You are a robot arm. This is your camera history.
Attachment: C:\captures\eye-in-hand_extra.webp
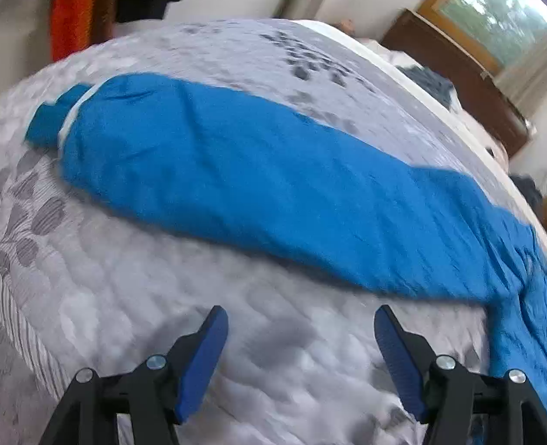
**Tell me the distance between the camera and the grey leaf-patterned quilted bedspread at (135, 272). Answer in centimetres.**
12.1

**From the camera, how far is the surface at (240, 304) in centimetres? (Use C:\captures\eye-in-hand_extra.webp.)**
13.1

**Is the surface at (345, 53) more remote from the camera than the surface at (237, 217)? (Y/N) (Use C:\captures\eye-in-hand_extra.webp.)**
Y

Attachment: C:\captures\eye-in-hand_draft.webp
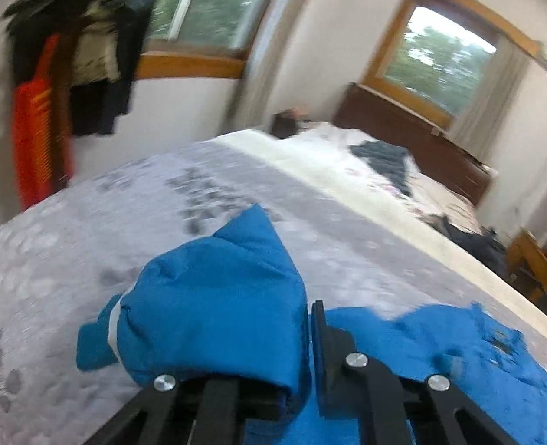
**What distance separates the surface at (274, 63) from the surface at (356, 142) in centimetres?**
97.5

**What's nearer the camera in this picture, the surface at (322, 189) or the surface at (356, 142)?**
surface at (322, 189)

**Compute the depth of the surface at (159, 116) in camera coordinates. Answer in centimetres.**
131.0

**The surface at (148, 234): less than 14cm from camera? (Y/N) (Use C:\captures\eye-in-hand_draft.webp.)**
N

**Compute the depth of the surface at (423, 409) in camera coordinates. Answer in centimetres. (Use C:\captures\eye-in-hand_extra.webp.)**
5.4

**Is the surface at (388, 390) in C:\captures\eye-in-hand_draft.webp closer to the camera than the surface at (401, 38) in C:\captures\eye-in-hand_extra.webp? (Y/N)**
Y

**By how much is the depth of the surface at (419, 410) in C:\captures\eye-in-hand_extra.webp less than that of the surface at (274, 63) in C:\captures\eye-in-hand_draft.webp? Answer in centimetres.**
166.3

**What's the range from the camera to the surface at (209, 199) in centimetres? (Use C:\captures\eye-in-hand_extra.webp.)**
14.2

